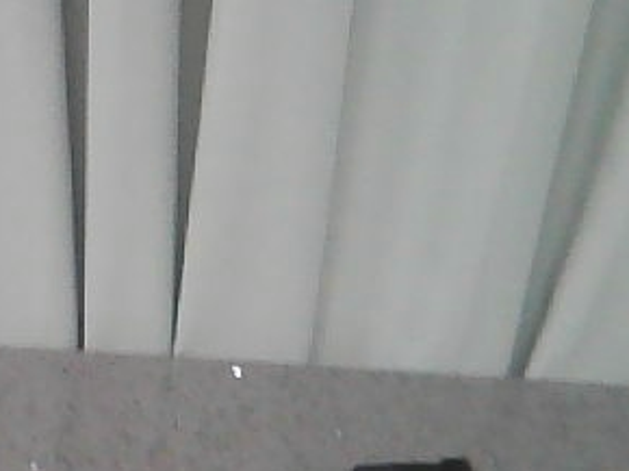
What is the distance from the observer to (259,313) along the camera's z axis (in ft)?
2.299

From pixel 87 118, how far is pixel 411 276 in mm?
233

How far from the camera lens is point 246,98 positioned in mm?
629

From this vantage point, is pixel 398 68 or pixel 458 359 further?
pixel 458 359

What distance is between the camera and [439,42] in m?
0.649

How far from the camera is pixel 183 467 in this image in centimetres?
60.9

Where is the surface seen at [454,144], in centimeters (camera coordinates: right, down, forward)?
(8.3, -5.5, 66.8)

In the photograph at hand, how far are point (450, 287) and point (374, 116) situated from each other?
12.3cm

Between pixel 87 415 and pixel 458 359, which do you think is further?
pixel 458 359

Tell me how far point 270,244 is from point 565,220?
0.607 ft

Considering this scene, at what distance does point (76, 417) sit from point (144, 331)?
8.5cm

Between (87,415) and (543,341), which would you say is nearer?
(87,415)

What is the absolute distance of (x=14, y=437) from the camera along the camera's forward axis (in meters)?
0.610

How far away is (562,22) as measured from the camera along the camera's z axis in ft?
2.092

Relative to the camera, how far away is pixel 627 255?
0.704 metres

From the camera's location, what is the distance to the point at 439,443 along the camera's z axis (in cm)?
66.4

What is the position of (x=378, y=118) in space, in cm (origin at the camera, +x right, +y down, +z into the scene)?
(3.9, -7.2, 67.2)

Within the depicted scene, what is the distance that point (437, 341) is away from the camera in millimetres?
726

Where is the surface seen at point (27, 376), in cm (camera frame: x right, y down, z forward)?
(-18.1, 9.0, 66.3)

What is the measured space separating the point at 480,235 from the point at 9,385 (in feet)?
1.011

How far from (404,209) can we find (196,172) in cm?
13.7
